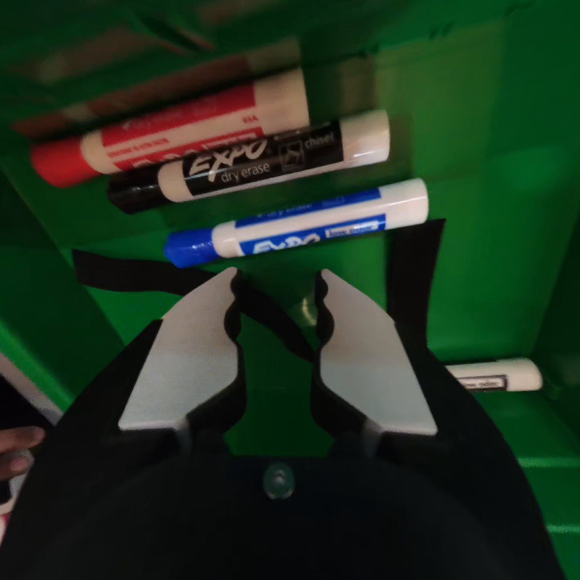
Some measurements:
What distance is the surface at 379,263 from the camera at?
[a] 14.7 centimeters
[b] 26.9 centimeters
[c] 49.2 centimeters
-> a
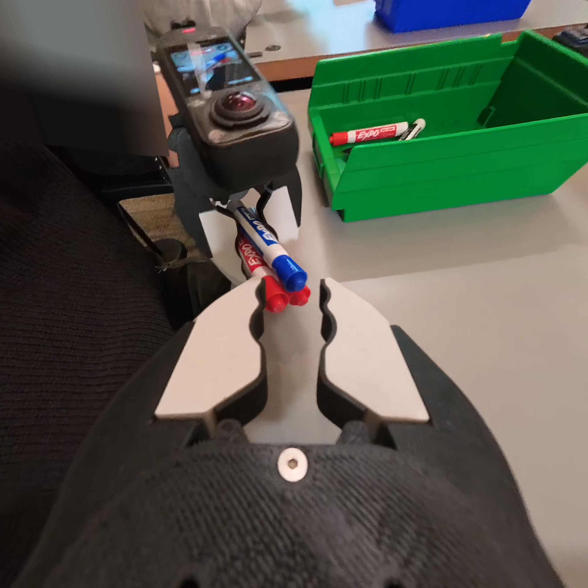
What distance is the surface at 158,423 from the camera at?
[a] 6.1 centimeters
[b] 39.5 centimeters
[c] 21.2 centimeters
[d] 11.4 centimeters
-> a
